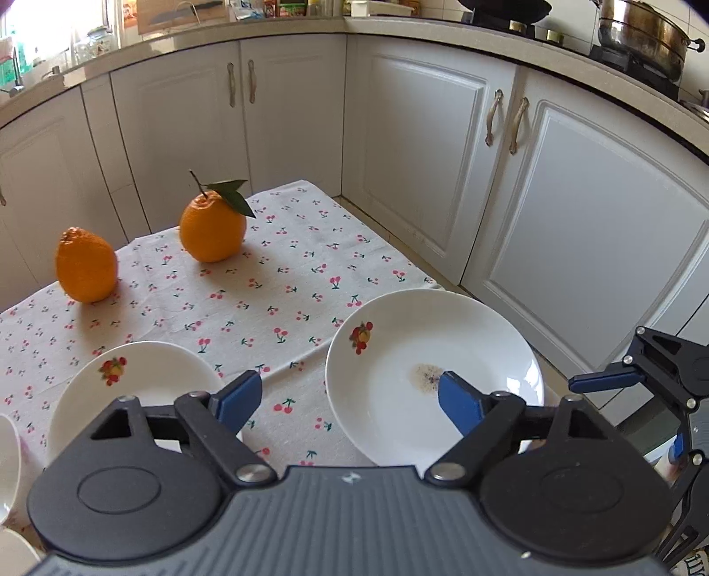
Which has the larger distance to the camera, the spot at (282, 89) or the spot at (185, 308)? The spot at (282, 89)
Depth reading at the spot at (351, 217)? Roughly 45.0 cm
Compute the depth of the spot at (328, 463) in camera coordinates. Roughly 22.4 cm
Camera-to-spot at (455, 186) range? Roughly 83.2 cm
